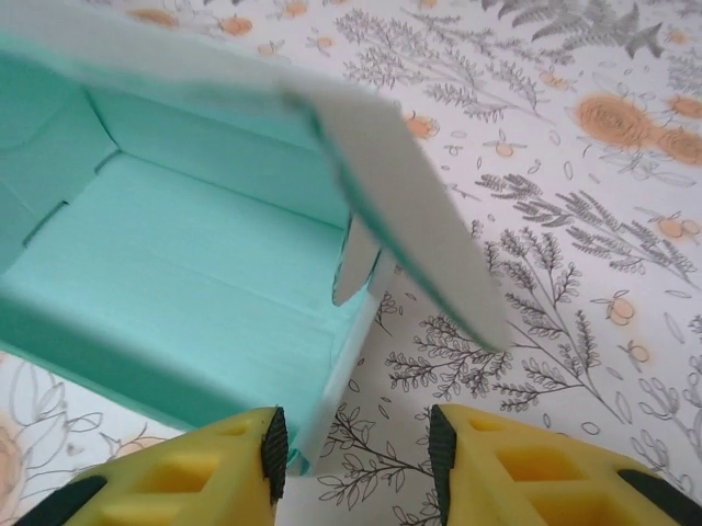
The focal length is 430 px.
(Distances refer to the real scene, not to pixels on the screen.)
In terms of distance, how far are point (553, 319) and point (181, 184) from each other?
17.7 cm

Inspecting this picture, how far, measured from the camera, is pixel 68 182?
0.188 metres

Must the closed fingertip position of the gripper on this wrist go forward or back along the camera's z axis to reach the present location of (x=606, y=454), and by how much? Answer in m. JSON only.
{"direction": "back", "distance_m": 0.026}

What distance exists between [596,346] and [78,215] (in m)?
0.229

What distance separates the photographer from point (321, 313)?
0.172m

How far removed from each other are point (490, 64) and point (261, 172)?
0.178 metres

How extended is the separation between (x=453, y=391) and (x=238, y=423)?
0.329 feet

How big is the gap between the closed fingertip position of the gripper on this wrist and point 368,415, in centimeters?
6.4

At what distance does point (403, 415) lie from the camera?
155 millimetres

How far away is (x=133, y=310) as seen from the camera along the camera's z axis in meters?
0.168

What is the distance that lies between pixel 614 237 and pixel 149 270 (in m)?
0.213

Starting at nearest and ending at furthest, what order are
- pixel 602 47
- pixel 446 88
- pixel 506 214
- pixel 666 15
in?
pixel 506 214 < pixel 446 88 < pixel 602 47 < pixel 666 15

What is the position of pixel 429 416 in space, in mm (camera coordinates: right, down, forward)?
(27, 56, 155)

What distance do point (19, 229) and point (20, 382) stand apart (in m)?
0.064

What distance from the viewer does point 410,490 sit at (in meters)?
0.142

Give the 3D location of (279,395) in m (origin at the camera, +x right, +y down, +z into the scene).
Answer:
(-0.027, 0.048, 0.155)

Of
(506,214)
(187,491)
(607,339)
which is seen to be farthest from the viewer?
(506,214)

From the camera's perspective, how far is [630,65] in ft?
0.924

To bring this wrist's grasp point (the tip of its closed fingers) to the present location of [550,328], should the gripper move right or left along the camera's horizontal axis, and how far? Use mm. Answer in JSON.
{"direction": "right", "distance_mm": 80}

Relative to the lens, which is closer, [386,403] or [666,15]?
[386,403]

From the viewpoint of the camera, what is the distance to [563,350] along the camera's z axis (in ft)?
0.566

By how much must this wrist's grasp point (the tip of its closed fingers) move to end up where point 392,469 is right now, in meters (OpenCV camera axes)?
(0.012, 0.035, 0.052)

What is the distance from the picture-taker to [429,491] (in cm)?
14.2

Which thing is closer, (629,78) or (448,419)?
(448,419)

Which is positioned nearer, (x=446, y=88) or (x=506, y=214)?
(x=506, y=214)

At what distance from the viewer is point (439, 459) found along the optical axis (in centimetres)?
8.8

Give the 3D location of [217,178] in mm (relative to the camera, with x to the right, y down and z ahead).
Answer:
(-62, -39, 195)
